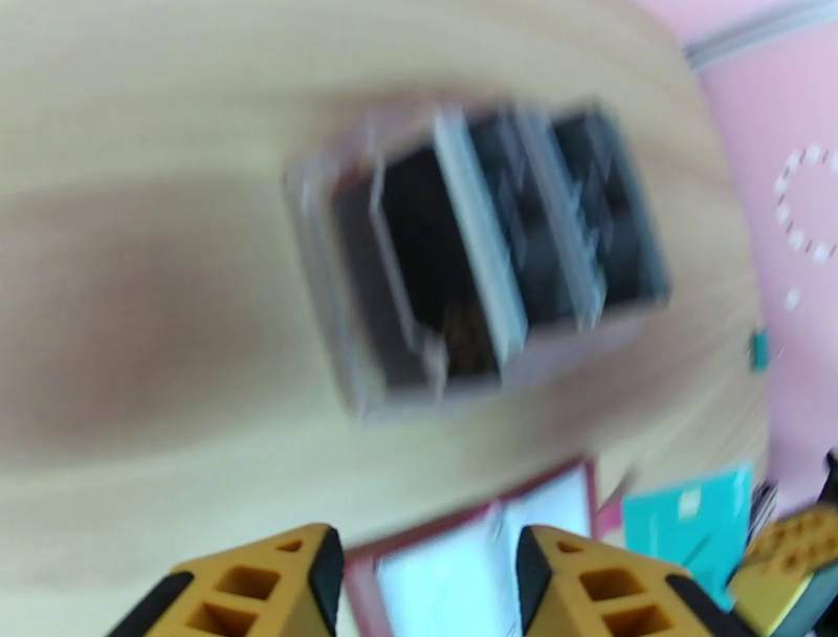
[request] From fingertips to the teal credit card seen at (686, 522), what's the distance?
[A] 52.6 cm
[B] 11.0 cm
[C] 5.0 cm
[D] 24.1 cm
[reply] [B] 11.0 cm
